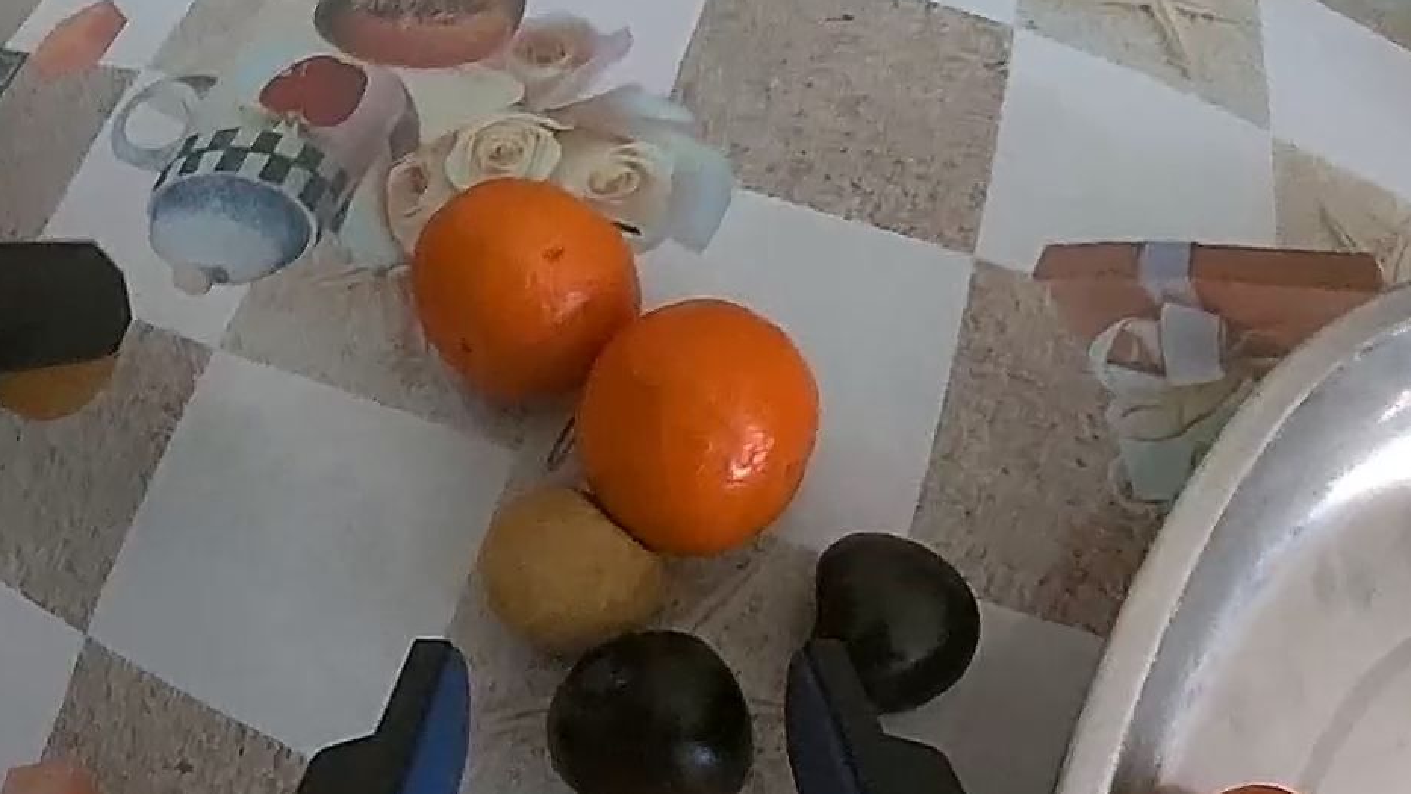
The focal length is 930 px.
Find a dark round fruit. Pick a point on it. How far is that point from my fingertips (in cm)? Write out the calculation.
Where the fingertips would meet: at (626, 684), depth: about 12.9 cm
Dark round fruit: at (651, 737), depth: about 11.6 cm
Ahead = object depth - fingertip depth = 11.6 - 12.9 = -1.3 cm
Right of the fingertips: about 0.3 cm
Down from the fingertips: about 0.4 cm
Straight-line distance = sqrt(ahead^2 + right^2 + down^2) = sqrt((-1.3)^2 + 0.3^2 + 0.4^2) = 1.4 cm
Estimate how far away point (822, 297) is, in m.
0.159
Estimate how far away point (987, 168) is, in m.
0.165
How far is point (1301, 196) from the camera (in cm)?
15.8
